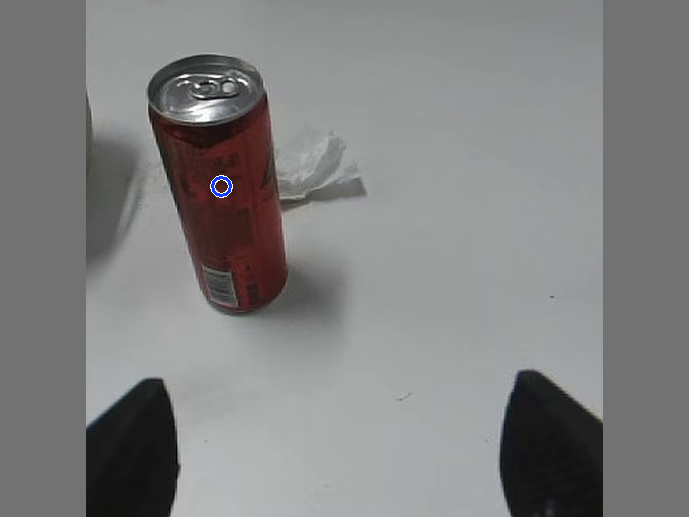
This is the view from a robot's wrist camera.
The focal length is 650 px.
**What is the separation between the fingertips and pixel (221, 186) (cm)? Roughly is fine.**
Estimated at 22cm.

